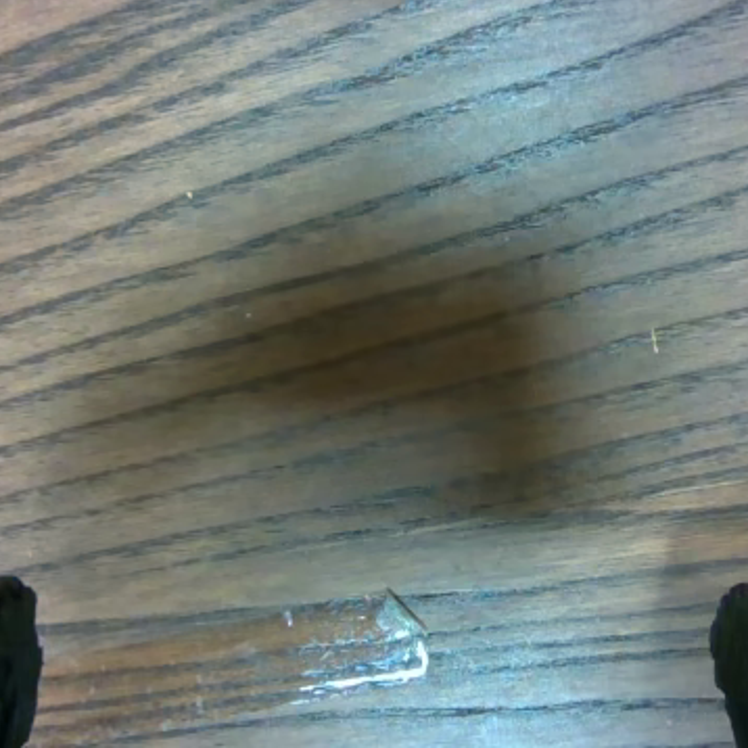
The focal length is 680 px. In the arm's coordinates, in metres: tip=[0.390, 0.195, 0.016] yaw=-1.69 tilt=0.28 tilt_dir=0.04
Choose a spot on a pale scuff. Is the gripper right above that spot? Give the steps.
Pale scuff: at (358, 648)
Spot straight below the gripper: (396, 549)
Gap right in the picture: about -0.007 m
Gap up in the picture: about -0.019 m
Picture right, in the arm's axes = (cos(yaw), sin(yaw)) = (cos(-1.69), sin(-1.69)) = (-0.119, -0.993)
Picture up, in the arm's axes = (-sin(yaw), cos(yaw)) = (0.993, -0.119)
Move = gap right * picture right + gap up * picture up = -0.007 * (-0.119, -0.993) + (-0.019) * (0.993, -0.119) = (-0.018, 0.009) m
Goal = tip + move = (0.390, 0.195) + (-0.018, 0.009) = (0.372, 0.204) m
Length of the move = sqrt((-0.018)^2 + 0.009^2) = 0.02012 m
Lined up (within 0.02 m)? 0.02012 >= 0.02, so no
